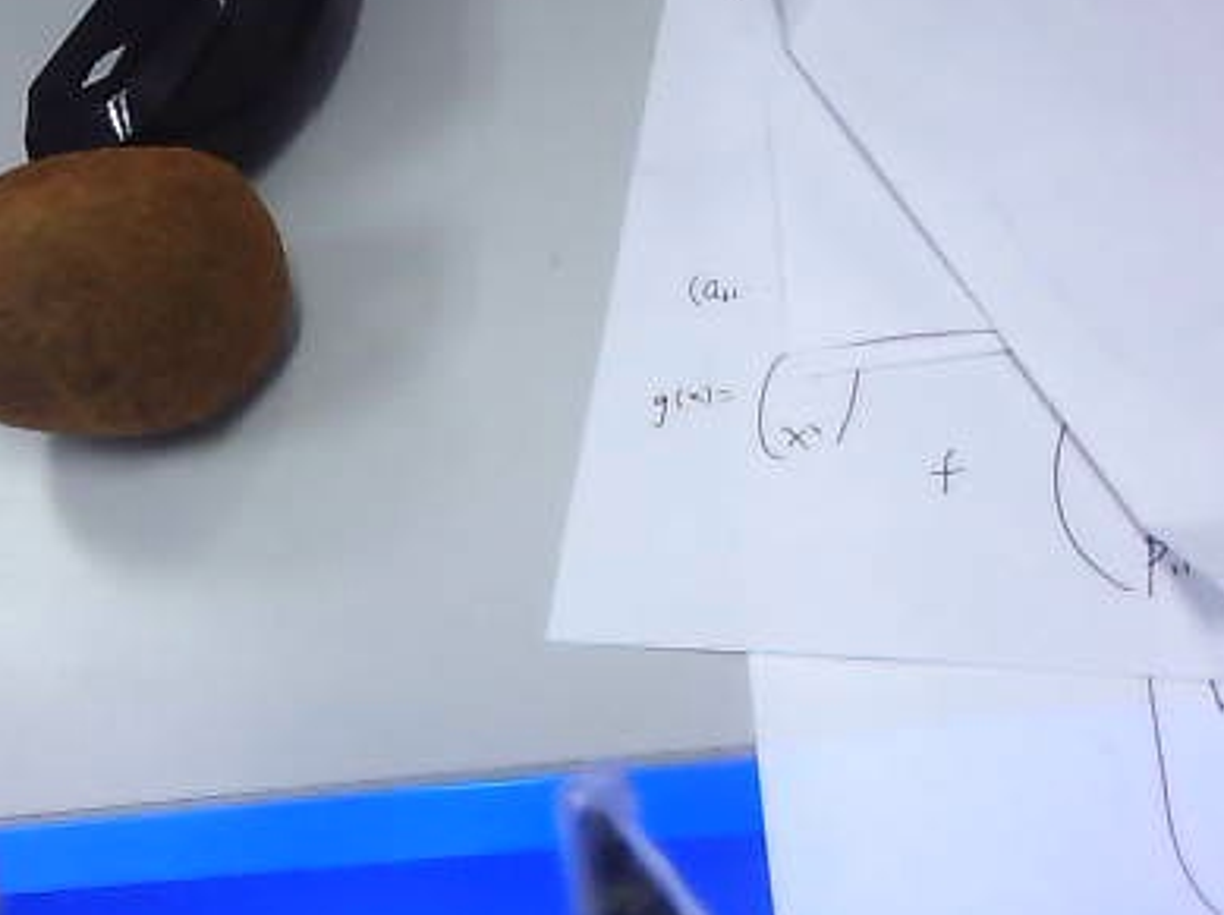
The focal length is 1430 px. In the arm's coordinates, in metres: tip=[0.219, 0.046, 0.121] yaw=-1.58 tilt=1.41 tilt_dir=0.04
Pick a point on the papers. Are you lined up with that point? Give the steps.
Papers: pixel (1024, 152)
Spot straight below the gripper: below the image
Offset right in the image ≈ 0.092 m
Offset up in the image ≈ 0.171 m
Image right, in the arm's axes = (cos(yaw), sin(yaw)) = (cos(-1.58), sin(-1.58)) = (-0.009, -1.000)
Image up, in the arm's axes = (-sin(yaw), cos(yaw)) = (1.000, -0.009)
Move = offset right × image right + offset up × image up = 0.092 × (-0.009, -1.000) + 0.171 × (1.000, -0.009) = (0.170, -0.094) m
Target = tip + move = (0.219, 0.046) + (0.170, -0.094) = (0.389, -0.048) m
Distance to move = √(0.170² + (-0.094)²) = 0.194 m
Lined up (within 0.02 m)? 0.194 ≥ 0.02, so no
